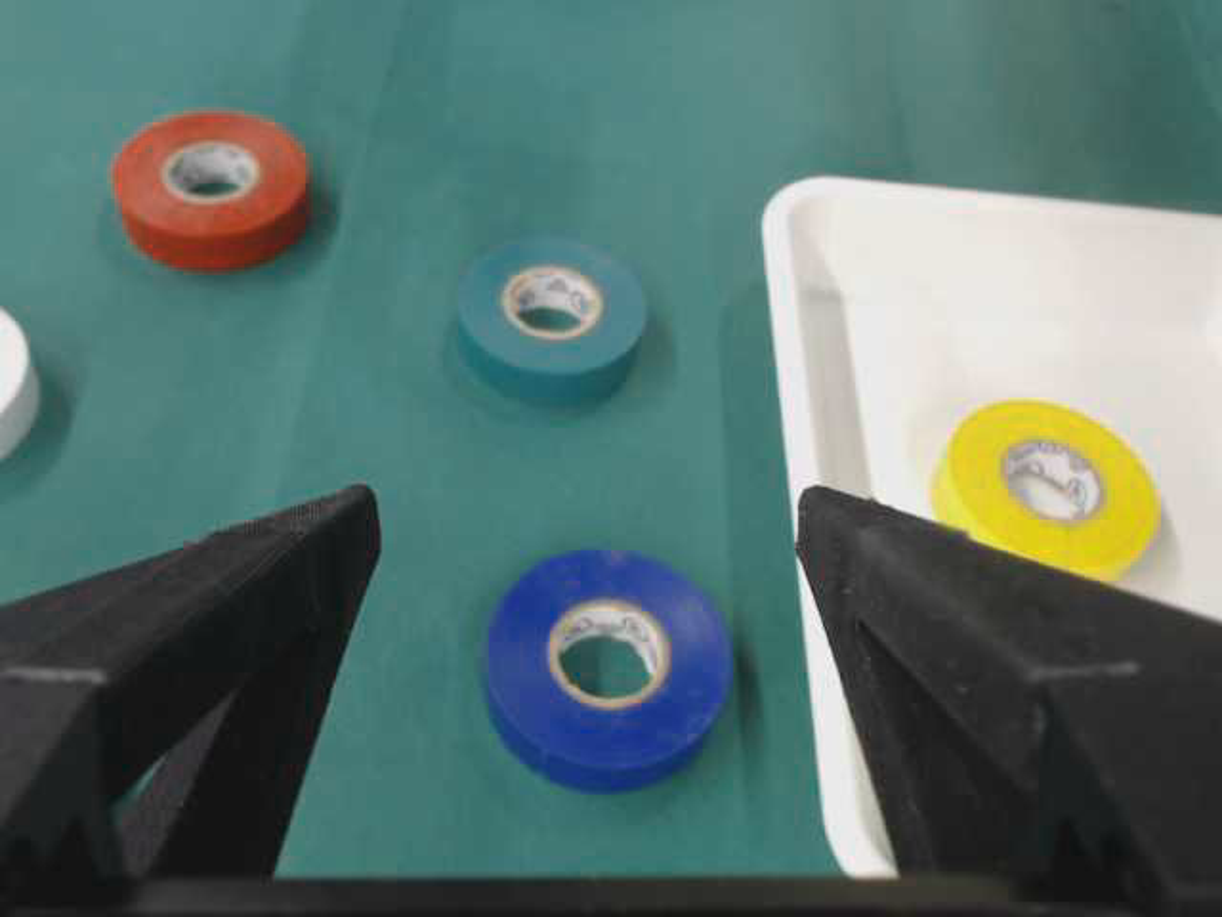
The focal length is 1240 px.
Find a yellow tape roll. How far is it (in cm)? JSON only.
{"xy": [1037, 482], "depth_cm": 43.5}
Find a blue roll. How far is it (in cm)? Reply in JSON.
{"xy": [592, 744], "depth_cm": 34.7}
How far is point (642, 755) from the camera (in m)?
0.346
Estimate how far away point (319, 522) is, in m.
0.134
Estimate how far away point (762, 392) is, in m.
0.457
